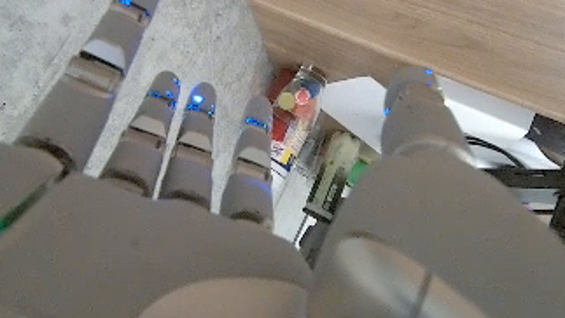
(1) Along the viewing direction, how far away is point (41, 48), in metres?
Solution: Roughly 0.348 metres
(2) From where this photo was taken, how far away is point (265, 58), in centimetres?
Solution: Roughly 82.1 centimetres
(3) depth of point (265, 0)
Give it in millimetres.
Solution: Roughly 543 millimetres
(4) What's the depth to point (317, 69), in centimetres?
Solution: Roughly 75.3 centimetres
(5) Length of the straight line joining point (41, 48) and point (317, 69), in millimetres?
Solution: Roughly 507 millimetres
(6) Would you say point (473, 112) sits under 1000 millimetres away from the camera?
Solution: Yes
